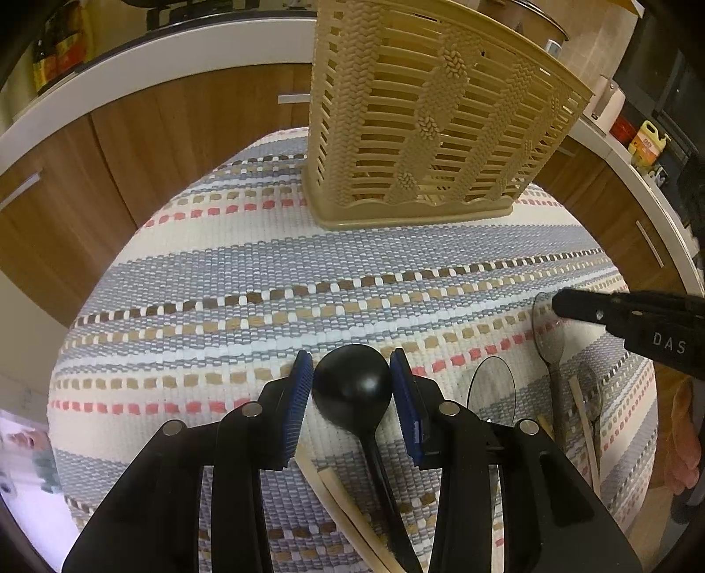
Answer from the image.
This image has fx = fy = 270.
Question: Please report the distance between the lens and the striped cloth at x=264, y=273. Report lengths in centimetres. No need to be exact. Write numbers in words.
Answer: Fifteen centimetres

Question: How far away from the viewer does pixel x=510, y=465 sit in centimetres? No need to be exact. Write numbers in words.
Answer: Six centimetres

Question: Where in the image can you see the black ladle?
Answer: x=352, y=384

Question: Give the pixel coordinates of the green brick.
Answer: Green brick not found

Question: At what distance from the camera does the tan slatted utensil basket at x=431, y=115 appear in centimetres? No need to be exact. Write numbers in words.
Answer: Eleven centimetres

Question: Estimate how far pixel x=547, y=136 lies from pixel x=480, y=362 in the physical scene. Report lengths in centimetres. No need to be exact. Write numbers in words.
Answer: Sixteen centimetres

